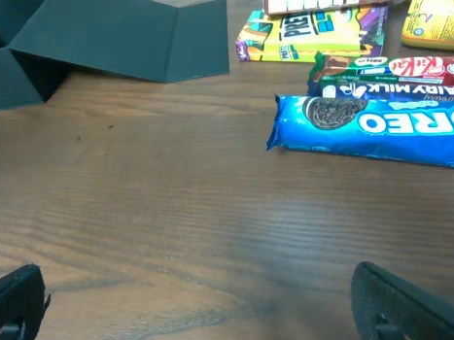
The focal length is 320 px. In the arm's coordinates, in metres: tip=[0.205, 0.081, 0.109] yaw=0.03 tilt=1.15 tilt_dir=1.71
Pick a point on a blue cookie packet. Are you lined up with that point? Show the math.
Blue cookie packet: at (446, 134)
Where the gripper would land if lowered straight down: below the image
Error right in the image ≈ 0.155 m
Error up in the image ≈ 0.124 m
Image right, in the arm's axes = (cos(yaw), sin(yaw)) = (cos(0.03), sin(0.03)) = (1.000, 0.030)
Image up, in the arm's axes = (-sin(yaw), cos(yaw)) = (-0.030, 1.000)
Move = error right × image right + error up × image up = 0.155 × (1.000, 0.030) + 0.124 × (-0.030, 1.000) = (0.151, 0.129) m
New position = tip + move = (0.205, 0.081) + (0.151, 0.129) = (0.356, 0.210) m
Distance to move = √(0.151² + 0.129²) = 0.199 m
Lined up (within 0.02 m)? 0.199 ≥ 0.02, so no
